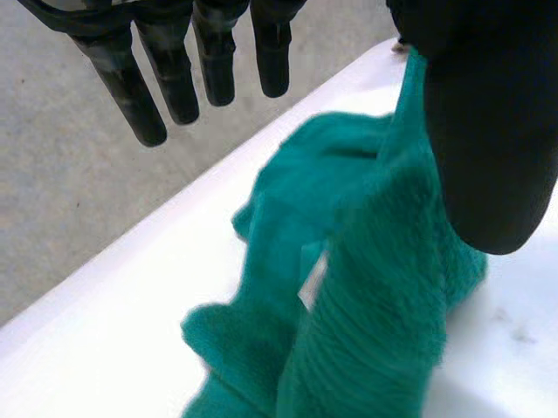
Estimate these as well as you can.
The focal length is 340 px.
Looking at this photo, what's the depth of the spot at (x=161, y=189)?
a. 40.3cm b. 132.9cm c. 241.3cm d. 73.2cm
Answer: d.
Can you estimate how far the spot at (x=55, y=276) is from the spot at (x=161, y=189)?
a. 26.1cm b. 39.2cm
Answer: a.
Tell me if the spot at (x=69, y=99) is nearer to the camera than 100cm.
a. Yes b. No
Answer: a.
